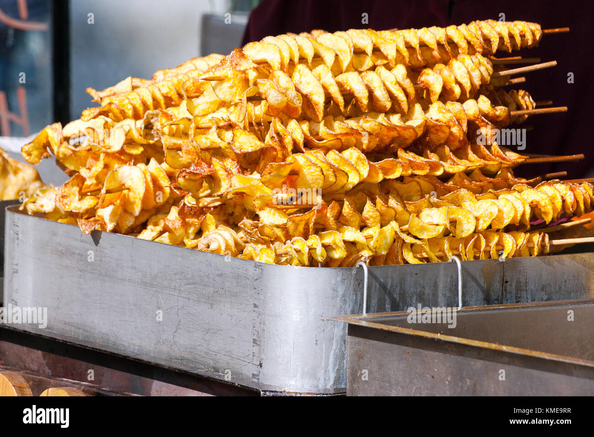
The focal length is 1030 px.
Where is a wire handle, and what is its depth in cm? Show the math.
Pixel: (459, 279)
Edges: (455, 256), (461, 308)
Apparent size = √((461 - 455)² + (308 - 256)²) = 52 px
True size ≈ 5.2 cm
Depth = focal length × true size / apparent size = 1030 × 5.2 / 52 = 103.0 cm
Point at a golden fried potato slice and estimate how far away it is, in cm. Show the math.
Pixel: (309, 92)
Edges: (299, 64), (320, 121)
Apparent size = √((320 - 299)² + (121 - 64)²) = 61 px
True size ≈ 6.2 cm
Depth = focal length × true size / apparent size = 1030 × 6.2 / 61 = 104.7 cm
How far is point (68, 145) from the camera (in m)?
1.210
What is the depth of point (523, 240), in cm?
110.0
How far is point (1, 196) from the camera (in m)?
1.352
